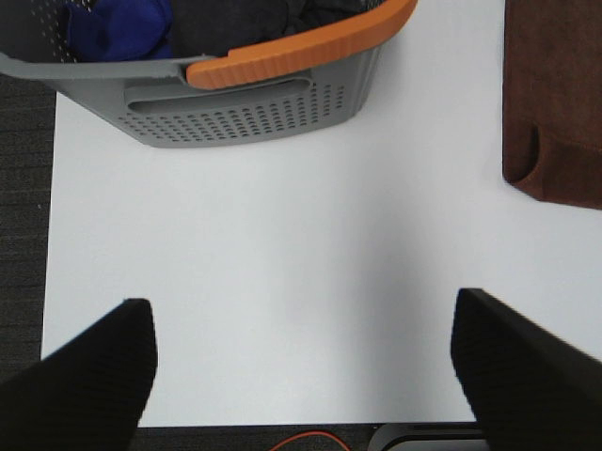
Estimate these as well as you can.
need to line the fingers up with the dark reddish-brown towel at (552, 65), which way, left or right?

right

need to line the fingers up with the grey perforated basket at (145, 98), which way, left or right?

left

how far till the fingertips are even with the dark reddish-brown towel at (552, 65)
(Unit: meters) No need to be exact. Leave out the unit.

0.35

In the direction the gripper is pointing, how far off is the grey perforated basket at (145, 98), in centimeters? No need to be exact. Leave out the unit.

19

